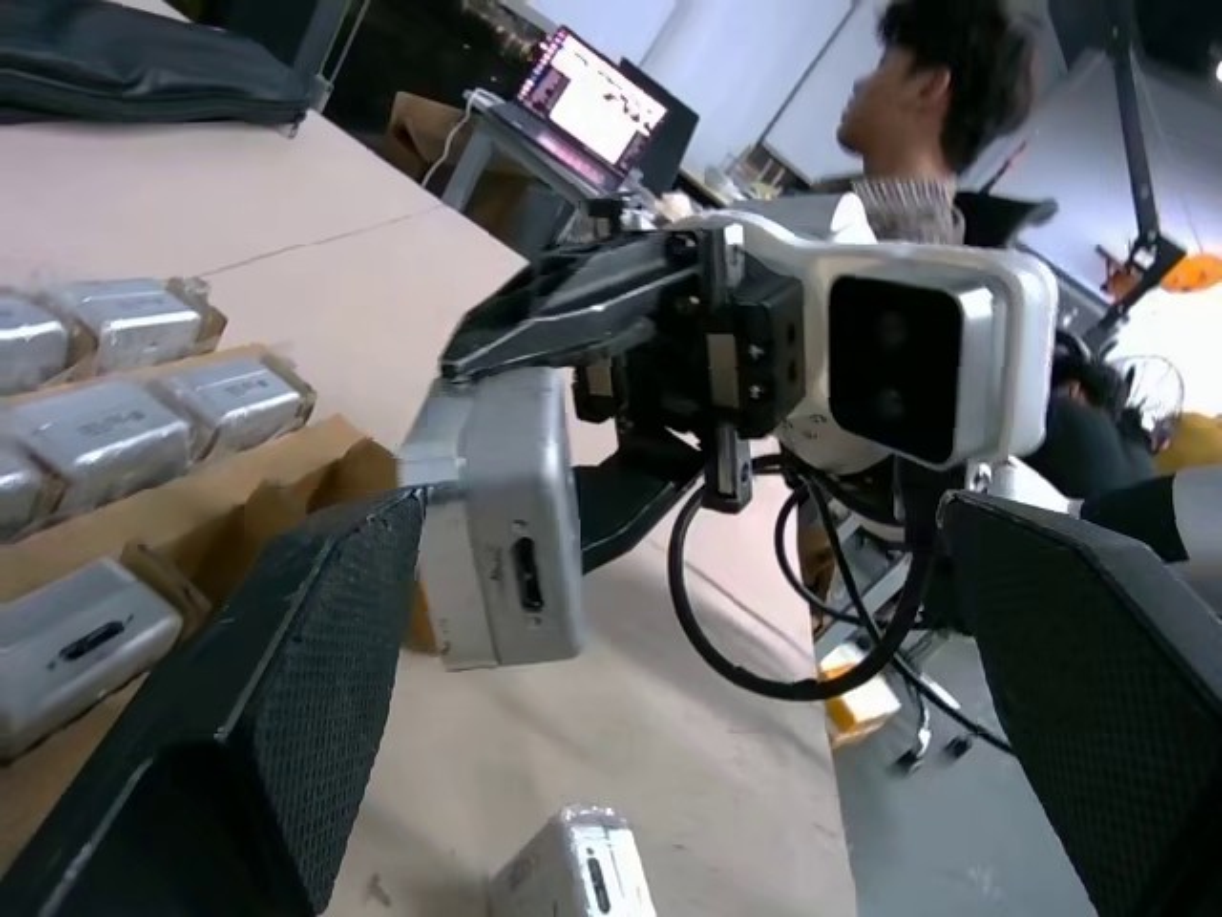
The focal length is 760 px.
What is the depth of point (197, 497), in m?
0.208
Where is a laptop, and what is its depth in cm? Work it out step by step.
Location: (592, 119)
Edges: (531, 71), (640, 158)
Size in the image = sqrt((640 - 531)^2 + (158 - 71)^2) = 139 px
Physical size: about 26.4 cm
Depth = focal length * physical size / size in the image = 760 * 26.4 / 139 = 144.3 cm
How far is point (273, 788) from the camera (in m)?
0.059
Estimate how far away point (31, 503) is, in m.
0.174
